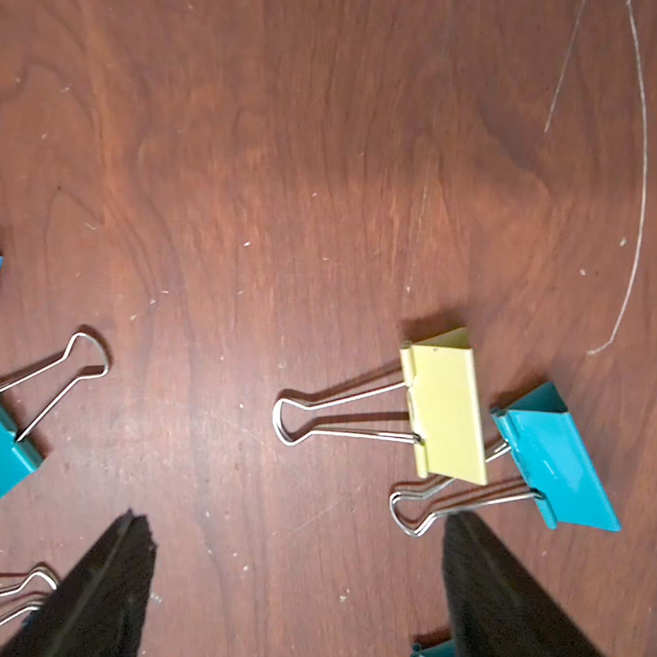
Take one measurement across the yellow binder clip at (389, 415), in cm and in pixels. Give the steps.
Actual size ≈ 8.2 cm
Edges: (275, 430), (479, 405)
Size in the image = √((479 − 275)² + (430 − 405)²) = 206 px
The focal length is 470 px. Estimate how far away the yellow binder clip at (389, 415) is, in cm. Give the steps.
Depth = focal length × actual size ÷ size in the image = 470 × 8.2 ÷ 206 = 18.7 cm
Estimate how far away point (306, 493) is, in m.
0.204
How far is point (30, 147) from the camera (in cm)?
17.9
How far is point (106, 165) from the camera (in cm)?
17.9
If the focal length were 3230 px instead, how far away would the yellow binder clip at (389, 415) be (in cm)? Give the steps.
Depth = focal length × actual size ÷ size in the image = 3230 × 8.2 ÷ 206 = 128.6 cm
